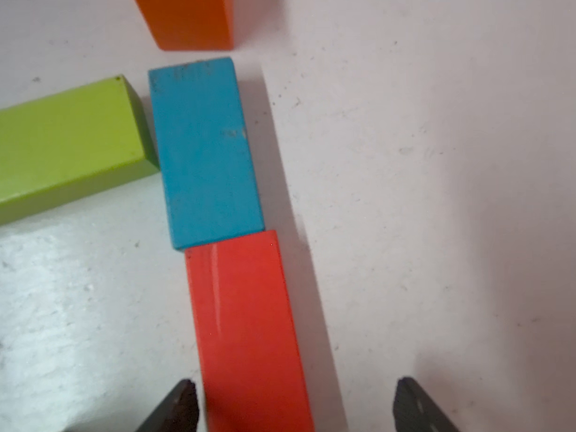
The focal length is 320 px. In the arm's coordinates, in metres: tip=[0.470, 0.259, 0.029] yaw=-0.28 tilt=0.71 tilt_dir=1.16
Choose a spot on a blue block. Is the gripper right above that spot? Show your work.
Blue block: pixel (206, 150)
Where the gripper would land: (302, 396)
Gap right in the picture ≈ -0.033 m
Gap up in the picture ≈ 0.071 m
Picture right, in the arm's axes = (cos(yaw), sin(yaw)) = (cos(-0.28), sin(-0.28)) = (0.961, -0.276)
Picture up, in the arm's axes = (-sin(yaw), cos(yaw)) = (0.276, 0.961)
Move = gap right × picture right + gap up × picture up = -0.033 × (0.961, -0.276) + 0.071 × (0.276, 0.961) = (-0.012, 0.077) m
Target = tip + move = (0.470, 0.259) + (-0.012, 0.077) = (0.458, 0.336) m
Distance to move = √((-0.012)² + 0.077²) = 0.078 m
Lined up (within 0.02 m)? 0.078 ≥ 0.02, so no
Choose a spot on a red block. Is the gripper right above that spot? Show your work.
Red block: pixel (250, 349)
Where the gripper would land: (302, 396)
Gap right in the picture ≈ -0.016 m
Gap up in the picture ≈ 0.013 m
Picture right, in the arm's axes = (cos(yaw), sin(yaw)) = (cos(-0.28), sin(-0.28)) = (0.961, -0.276)
Picture up, in the arm's axes = (-sin(yaw), cos(yaw)) = (0.276, 0.961)
Move = gap right × picture right + gap up × picture up = -0.016 × (0.961, -0.276) + 0.013 × (0.276, 0.961) = (-0.012, 0.017) m
Target = tip + move = (0.470, 0.259) + (-0.012, 0.017) = (0.458, 0.276) m
Distance to move = √((-0.012)² + 0.017²) = 0.021 m
Lined up (within 0.02 m)? 0.021 ≥ 0.02, so no
